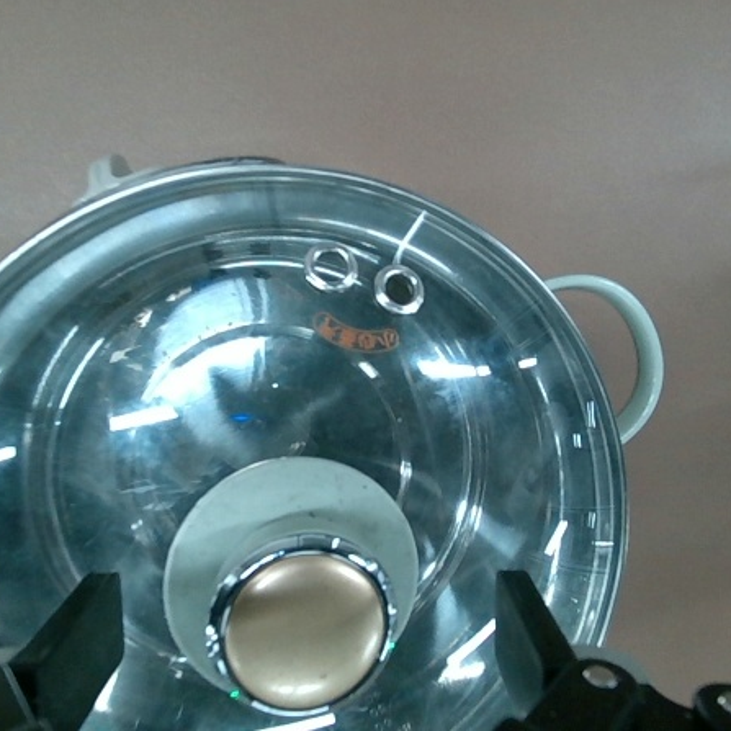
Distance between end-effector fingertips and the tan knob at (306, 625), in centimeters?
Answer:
It measures 1.2 centimeters.
